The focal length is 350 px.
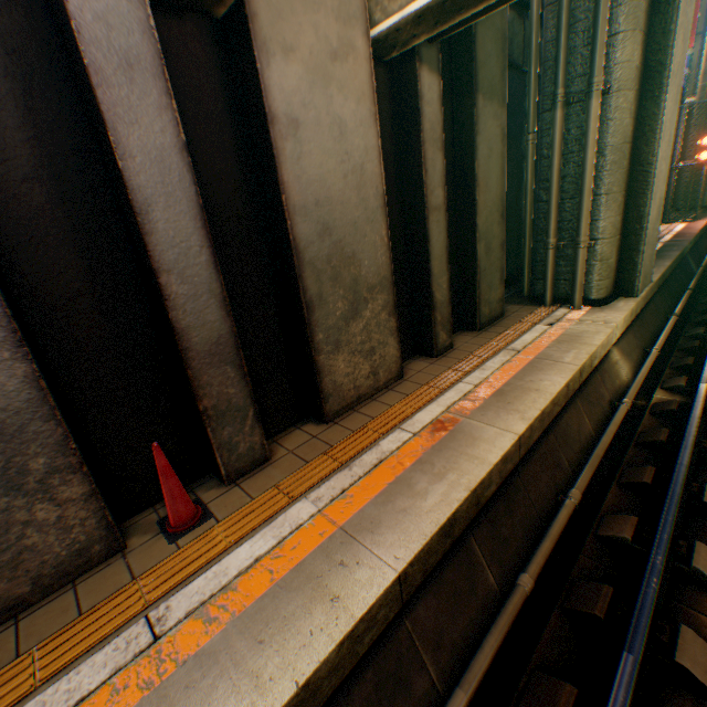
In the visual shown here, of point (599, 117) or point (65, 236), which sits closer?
point (65, 236)

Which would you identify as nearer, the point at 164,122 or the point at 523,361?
the point at 164,122

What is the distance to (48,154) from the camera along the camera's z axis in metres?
2.55

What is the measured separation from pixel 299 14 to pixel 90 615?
526 centimetres

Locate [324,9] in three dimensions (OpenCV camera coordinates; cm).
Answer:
(-29, -337, 346)

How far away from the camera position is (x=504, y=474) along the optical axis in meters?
3.62

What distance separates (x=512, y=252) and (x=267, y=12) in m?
7.75

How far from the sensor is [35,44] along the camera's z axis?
7.94 feet

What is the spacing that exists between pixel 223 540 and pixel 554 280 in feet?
25.6

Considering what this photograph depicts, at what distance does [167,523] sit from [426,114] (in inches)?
222

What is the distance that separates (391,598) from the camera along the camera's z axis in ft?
8.15

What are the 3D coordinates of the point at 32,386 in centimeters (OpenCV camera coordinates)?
(-220, 22, 243)

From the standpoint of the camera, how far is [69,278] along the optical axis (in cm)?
275

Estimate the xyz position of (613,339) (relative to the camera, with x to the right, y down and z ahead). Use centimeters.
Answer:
(460, -24, 625)

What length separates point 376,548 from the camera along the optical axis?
2.70 meters

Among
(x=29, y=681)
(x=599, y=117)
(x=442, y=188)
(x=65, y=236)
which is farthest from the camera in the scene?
(x=599, y=117)

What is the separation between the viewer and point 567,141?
6637mm

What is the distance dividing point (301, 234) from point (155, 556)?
321 centimetres

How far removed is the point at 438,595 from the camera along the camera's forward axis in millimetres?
2904

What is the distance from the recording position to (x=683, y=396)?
237 inches

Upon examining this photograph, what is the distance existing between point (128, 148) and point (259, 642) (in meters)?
3.47

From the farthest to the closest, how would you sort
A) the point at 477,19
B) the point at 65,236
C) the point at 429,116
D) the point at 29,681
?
the point at 429,116
the point at 477,19
the point at 65,236
the point at 29,681

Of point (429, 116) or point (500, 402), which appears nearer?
point (500, 402)
